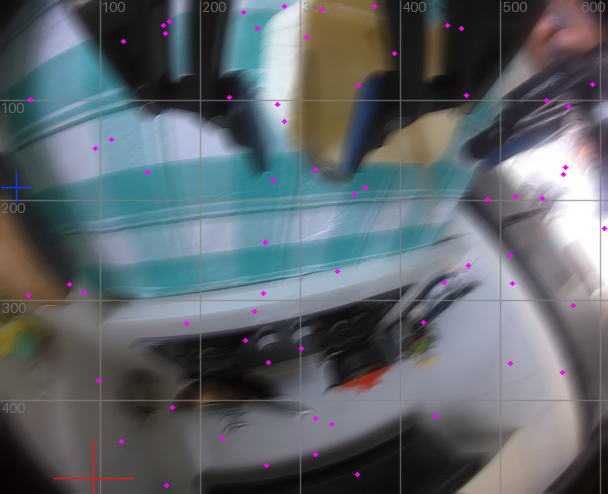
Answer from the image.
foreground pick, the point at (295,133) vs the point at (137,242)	the point at (295,133)
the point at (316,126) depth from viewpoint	15.0 centimeters
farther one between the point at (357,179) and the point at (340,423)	the point at (340,423)
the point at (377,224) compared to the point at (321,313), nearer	the point at (377,224)
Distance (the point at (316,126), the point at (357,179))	21.6 centimeters
